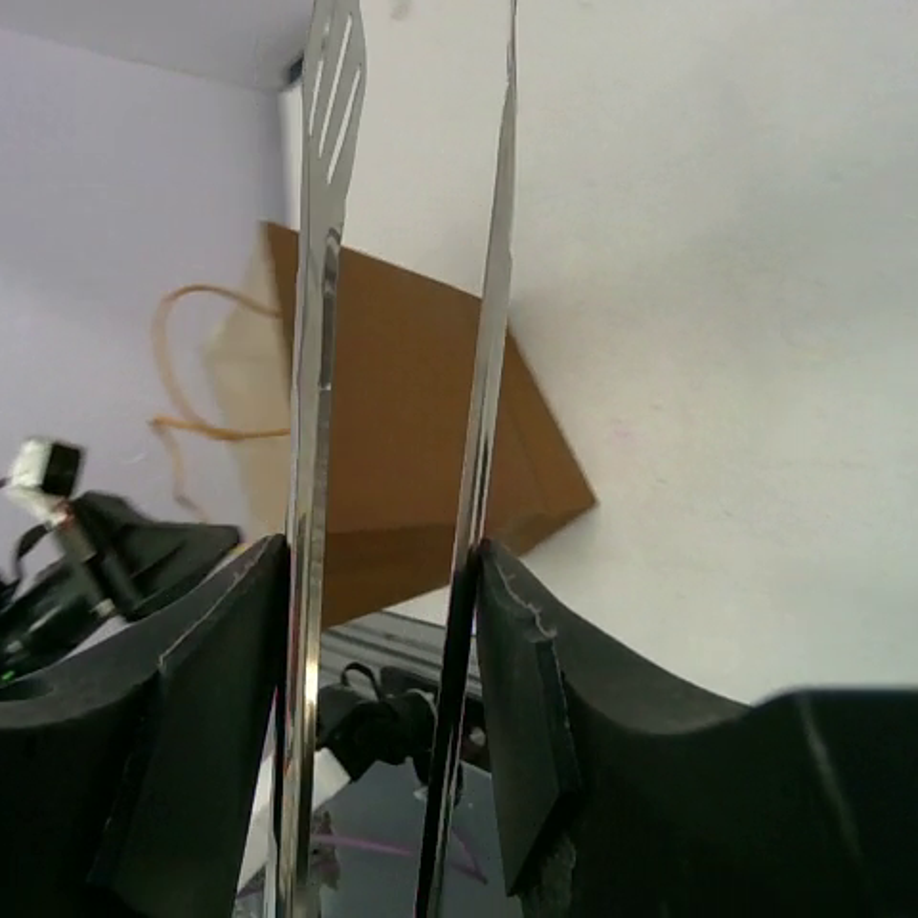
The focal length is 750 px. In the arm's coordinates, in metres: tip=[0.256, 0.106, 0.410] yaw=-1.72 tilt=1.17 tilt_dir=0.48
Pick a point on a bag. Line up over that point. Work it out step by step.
Bag: at (414, 423)
Going straight down, the gripper lands: right of the picture
Gap right in the picture: about -0.293 m
Gap up in the picture: about 0.031 m
Picture right, in the arm's axes = (cos(yaw), sin(yaw)) = (cos(-1.72), sin(-1.72)) = (-0.149, -0.989)
Picture up, in the arm's axes = (-sin(yaw), cos(yaw)) = (0.989, -0.149)
Move = gap right * picture right + gap up * picture up = -0.293 * (-0.149, -0.989) + 0.031 * (0.989, -0.149) = (0.074, 0.285) m
New position = tip + move = (0.256, 0.106) + (0.074, 0.285) = (0.330, 0.391) m
Length of the move = sqrt(0.074^2 + 0.285^2) = 0.294 m
Lined up to begin with (within 0.02 m)? 0.294 >= 0.02, so no
